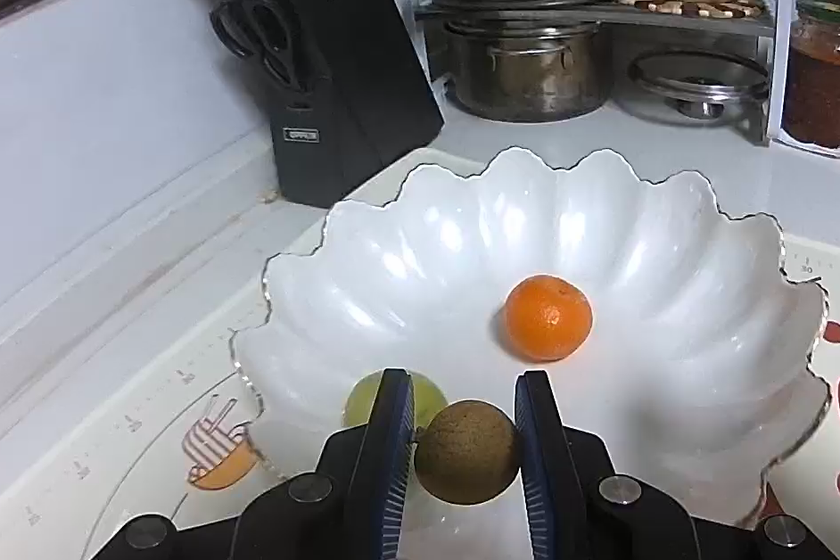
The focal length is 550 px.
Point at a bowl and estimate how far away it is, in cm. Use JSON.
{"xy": [695, 383], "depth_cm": 26.6}
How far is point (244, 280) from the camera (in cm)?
40.7
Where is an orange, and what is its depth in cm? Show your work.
Pixel: (547, 316)
Edges: (514, 287), (575, 348)
Size in the image = √((575 - 514)² + (348 - 287)²) = 86 px
Actual size ≈ 4.6 cm
Distance from the camera = focal length · actual size / size in the image = 550 · 4.6 / 86 = 29.4 cm
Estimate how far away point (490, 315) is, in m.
0.33
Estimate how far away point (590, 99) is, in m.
0.58
